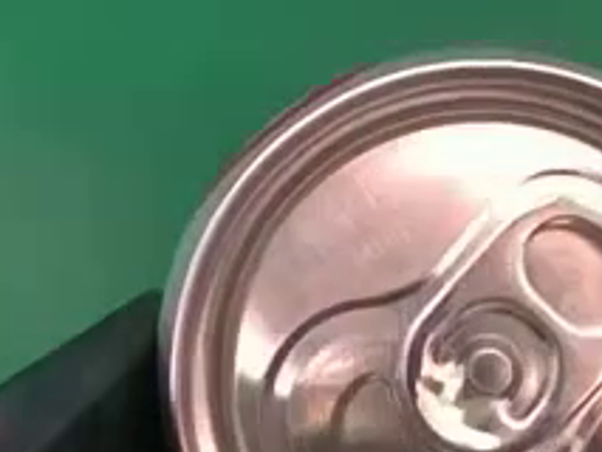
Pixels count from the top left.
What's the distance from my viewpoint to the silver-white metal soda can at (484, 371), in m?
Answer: 0.074m
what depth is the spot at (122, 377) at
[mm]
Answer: 85mm
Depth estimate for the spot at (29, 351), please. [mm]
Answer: 211mm
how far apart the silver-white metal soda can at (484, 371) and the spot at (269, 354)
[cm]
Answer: 1.8cm
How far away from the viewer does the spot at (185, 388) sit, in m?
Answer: 0.075m
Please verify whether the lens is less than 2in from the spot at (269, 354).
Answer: no
